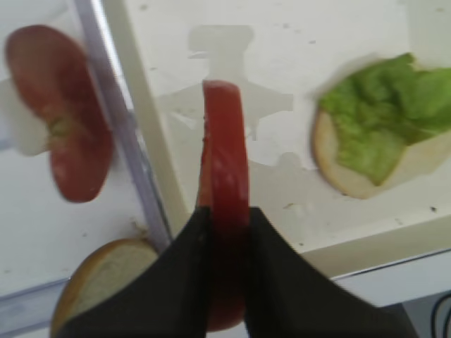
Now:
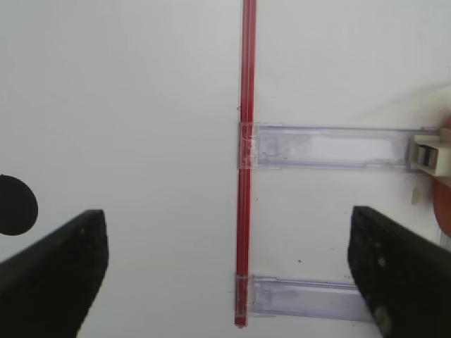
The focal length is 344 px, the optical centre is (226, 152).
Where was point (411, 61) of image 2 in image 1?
out of view
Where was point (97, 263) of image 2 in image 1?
on the gripper
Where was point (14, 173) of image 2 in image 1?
out of view
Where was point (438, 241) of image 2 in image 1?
[139, 198]
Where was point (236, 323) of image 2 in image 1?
out of view
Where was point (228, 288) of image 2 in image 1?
out of view
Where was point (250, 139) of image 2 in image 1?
out of view
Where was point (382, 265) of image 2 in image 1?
on the gripper
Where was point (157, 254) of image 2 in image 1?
out of view
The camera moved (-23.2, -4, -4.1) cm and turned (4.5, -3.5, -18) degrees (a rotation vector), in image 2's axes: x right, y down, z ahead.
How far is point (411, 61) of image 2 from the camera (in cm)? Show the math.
Same point in image 1: out of view, so can't triangulate
Estimated depth: about 26.0 cm
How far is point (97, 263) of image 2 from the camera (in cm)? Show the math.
Same point in image 1: it moves with the camera, so can't triangulate
Estimated depth: about 11.3 cm
